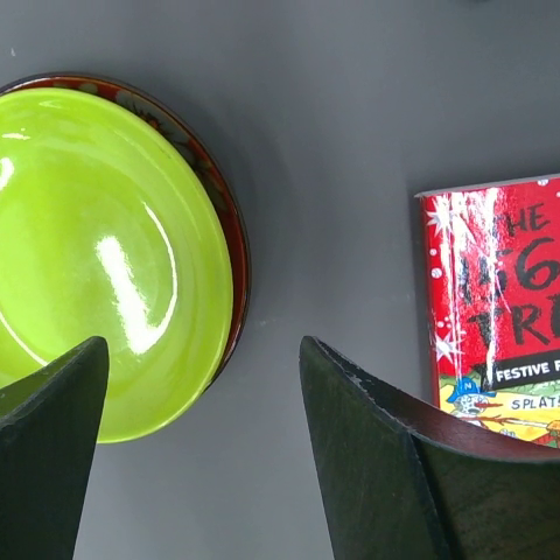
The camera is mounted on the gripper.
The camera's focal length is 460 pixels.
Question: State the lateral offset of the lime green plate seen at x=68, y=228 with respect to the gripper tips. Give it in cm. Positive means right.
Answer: -6.0

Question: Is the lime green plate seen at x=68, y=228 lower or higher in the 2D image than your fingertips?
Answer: higher

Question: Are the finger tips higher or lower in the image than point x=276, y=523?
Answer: higher

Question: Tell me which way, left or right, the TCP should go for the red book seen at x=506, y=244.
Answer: right

